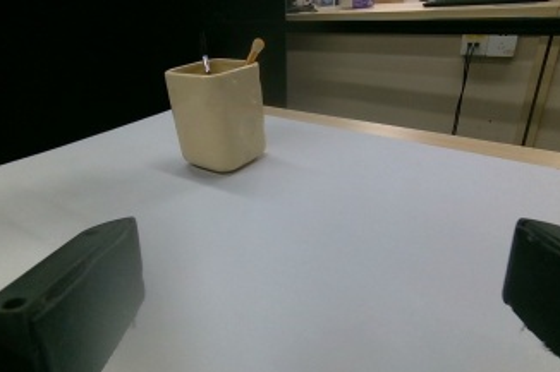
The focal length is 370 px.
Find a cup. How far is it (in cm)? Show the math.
Pixel: (217, 117)
Endpoints: (173, 120), (262, 100)
Apparent size = √((262 − 173)² + (120 − 100)²) = 91 px
Physical size ≈ 10.1 cm
Depth = focal length × physical size / apparent size = 370 × 10.1 / 91 = 41.1 cm
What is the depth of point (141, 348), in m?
0.22
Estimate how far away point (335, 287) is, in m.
0.26
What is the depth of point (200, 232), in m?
0.33
